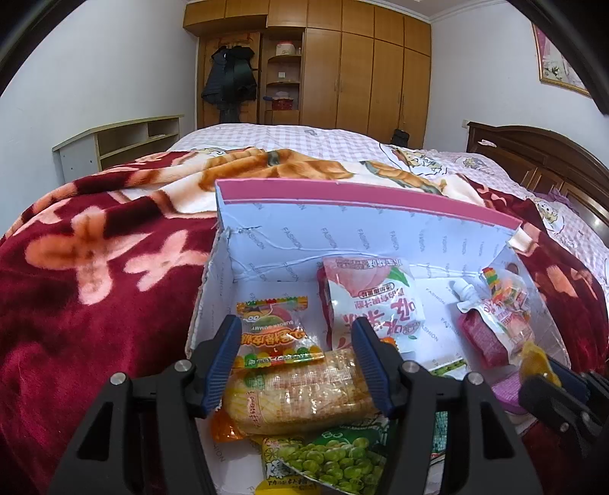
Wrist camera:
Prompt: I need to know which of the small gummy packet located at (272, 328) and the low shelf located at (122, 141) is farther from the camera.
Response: The low shelf

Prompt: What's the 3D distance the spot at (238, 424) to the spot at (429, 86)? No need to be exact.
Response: Approximately 3397 mm

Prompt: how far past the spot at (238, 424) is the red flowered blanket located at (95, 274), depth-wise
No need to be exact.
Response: Approximately 90 mm

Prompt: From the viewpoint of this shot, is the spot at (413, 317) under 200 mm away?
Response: Yep

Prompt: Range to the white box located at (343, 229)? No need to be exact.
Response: Approximately 160 mm

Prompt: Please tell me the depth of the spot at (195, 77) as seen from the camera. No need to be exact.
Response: Approximately 2251 mm

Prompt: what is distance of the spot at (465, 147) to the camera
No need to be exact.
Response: Approximately 1644 mm

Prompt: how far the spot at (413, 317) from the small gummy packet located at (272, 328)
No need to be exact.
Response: Approximately 92 mm

